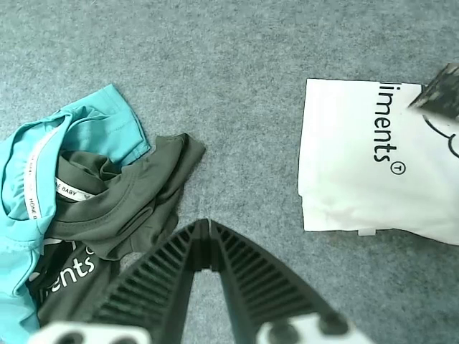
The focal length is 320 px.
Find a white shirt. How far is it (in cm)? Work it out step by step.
Position in the image: (373, 193)
Edges: (378, 82), (378, 229)
Size in pixels = 229 - 82 = 147 px
True size ≈ 13.8 cm
Distance = focal length × true size / size in pixels = 320 × 13.8 / 147 = 30.0 cm
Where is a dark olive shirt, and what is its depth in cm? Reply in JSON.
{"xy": [135, 193], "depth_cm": 29.8}
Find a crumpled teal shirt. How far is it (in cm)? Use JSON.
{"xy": [44, 158], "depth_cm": 28.9}
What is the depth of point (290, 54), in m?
0.335
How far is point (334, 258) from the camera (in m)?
0.283
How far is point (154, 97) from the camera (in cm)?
35.5
